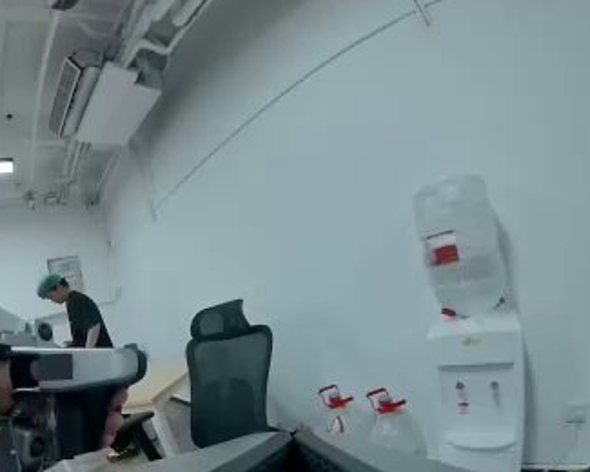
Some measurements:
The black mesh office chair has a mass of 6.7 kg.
**From the camera, how far is the spot at (169, 300)? I need it in centimetres.**
Seen from the camera, the spot at (169, 300) lies at a depth of 250 cm.

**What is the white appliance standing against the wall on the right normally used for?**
Dispensing drinking water

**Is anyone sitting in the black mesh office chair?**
No, it's empty.

**The spot at (98, 147) and the spot at (227, 162): which one is nearer to the camera?**
Of the spot at (227, 162) and the spot at (98, 147), the one nearer the lens is the spot at (227, 162).

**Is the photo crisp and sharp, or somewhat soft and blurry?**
The photo is somewhat soft and blurry.

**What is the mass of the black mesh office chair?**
The black mesh office chair has a mass of 6.7 kg.

